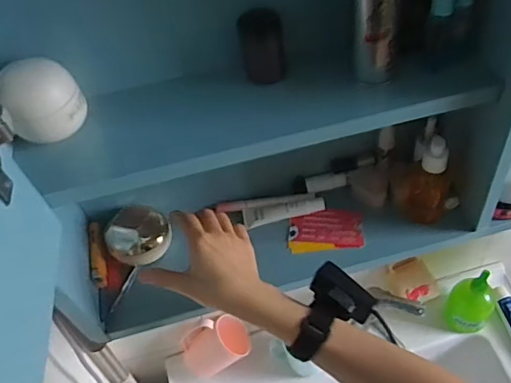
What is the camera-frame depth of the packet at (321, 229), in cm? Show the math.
Opposite edges: (287, 234), (362, 227)
Actual size across the line of sight ≈ 9.5 cm
Apparent size = √((362 − 287)² + (234 − 227)²) = 75 px
Focal length ≈ 490 px
Distance = focal length × actual size ÷ apparent size = 490 × 9.5 ÷ 75 = 62.1 cm
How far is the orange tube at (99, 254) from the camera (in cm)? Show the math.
Opposite edges: (93, 220), (101, 289)
Actual size across the line of sight ≈ 7.9 cm
Apparent size = √((101 − 93)² + (289 − 220)²) = 69 px
Distance = focal length × actual size ÷ apparent size = 490 × 7.9 ÷ 69 = 56.1 cm
